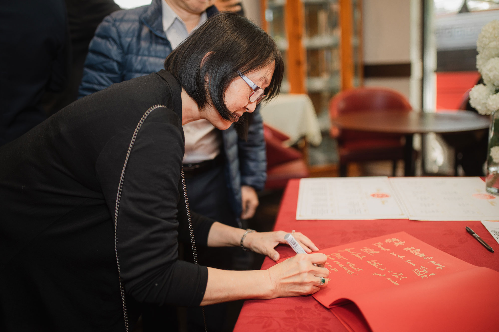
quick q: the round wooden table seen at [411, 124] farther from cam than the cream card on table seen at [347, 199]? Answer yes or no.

Yes.

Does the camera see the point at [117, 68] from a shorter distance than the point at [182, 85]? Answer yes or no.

No.

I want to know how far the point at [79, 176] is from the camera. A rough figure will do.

1.2 meters.

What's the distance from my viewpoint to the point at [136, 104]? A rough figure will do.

1.2 meters.

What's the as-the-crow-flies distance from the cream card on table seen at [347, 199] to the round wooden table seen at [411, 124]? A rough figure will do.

1.3 meters.

